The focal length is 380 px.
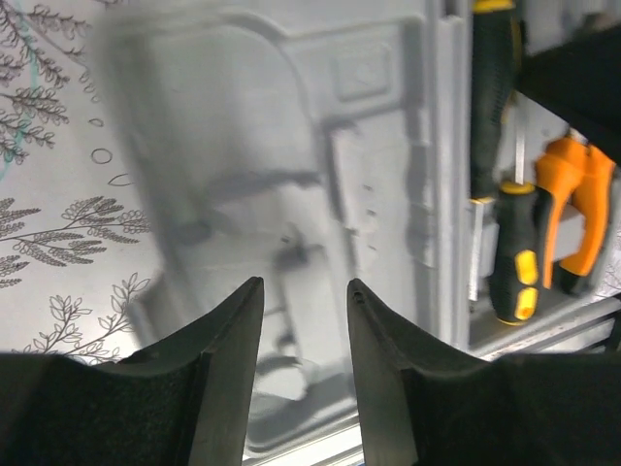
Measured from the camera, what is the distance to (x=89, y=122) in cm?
13.0

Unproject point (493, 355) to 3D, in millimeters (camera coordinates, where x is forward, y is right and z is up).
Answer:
(266, 129, -84)

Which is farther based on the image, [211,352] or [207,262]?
[207,262]

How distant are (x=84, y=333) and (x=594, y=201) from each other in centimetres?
26.2

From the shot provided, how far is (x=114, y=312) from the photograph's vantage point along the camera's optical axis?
0.520 ft

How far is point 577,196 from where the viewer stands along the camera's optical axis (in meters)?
0.206

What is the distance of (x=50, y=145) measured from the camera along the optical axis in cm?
12.8

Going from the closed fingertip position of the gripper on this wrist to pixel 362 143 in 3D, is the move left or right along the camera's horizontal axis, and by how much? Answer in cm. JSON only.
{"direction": "right", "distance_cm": 2.5}

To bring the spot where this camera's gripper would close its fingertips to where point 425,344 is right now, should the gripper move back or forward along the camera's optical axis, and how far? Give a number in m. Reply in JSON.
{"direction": "back", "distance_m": 0.066}

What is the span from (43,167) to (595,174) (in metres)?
0.251

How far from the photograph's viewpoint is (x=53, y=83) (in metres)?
0.122

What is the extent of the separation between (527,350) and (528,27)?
228mm

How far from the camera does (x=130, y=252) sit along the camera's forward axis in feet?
0.498

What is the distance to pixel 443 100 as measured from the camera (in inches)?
6.02

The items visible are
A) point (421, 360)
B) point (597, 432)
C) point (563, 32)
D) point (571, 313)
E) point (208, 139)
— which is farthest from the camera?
point (571, 313)

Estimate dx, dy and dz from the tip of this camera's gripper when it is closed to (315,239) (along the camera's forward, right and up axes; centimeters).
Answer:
(2.4, 0.5, 1.8)

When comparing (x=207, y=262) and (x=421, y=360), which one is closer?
(x=421, y=360)

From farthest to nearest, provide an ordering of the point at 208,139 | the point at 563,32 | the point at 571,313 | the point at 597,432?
the point at 571,313 → the point at 563,32 → the point at 208,139 → the point at 597,432

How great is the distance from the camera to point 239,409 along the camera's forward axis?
102 millimetres

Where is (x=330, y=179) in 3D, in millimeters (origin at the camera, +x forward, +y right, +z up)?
(164, 8, 25)

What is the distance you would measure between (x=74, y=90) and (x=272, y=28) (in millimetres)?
72

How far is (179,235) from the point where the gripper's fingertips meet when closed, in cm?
5.5

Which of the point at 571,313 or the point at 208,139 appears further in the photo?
the point at 571,313

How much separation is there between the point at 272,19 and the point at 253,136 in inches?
1.67

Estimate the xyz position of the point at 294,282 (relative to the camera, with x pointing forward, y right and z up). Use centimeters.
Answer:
(18.1, -0.9, -2.1)

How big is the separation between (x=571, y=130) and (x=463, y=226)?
2.77 inches

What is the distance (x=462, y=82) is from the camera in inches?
5.91
